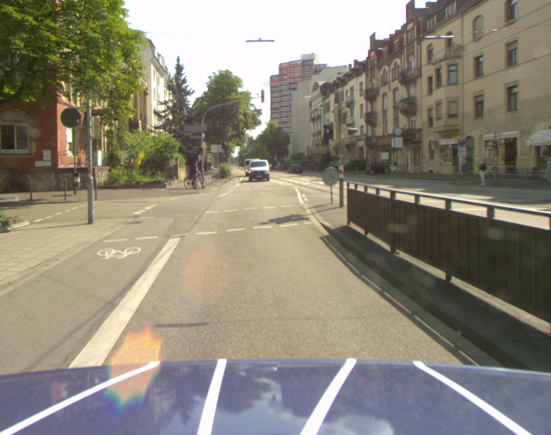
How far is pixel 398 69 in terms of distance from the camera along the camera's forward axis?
49.3m

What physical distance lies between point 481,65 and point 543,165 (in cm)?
1101

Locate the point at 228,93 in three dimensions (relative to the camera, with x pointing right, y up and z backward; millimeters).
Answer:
(-5556, 14181, -42052)

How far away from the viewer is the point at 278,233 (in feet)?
31.1

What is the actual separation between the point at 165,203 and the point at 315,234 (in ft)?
29.6

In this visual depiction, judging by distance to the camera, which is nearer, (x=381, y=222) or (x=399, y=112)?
(x=381, y=222)

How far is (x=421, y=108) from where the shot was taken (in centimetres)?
4479

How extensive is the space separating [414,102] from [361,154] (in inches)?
777

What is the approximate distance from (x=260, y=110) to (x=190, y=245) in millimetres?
61484

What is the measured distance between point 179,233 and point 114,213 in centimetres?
475

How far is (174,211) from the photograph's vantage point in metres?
13.7

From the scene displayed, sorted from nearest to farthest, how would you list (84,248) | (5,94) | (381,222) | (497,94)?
(381,222)
(84,248)
(5,94)
(497,94)

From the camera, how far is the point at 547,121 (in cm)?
2857

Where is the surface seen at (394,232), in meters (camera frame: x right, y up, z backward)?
(1.70, -0.18, -6.01)

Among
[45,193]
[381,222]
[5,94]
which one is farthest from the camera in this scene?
[45,193]

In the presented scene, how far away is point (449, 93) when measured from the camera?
37705 millimetres

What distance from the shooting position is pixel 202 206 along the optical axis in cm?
1490

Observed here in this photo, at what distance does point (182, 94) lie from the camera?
37.6 m

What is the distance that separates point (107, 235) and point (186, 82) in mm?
31939

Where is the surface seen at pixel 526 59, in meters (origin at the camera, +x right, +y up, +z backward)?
(18.18, 11.77, -29.76)

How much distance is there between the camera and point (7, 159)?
60.4ft

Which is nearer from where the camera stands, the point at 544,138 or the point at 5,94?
the point at 5,94

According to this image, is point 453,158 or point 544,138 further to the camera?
point 453,158
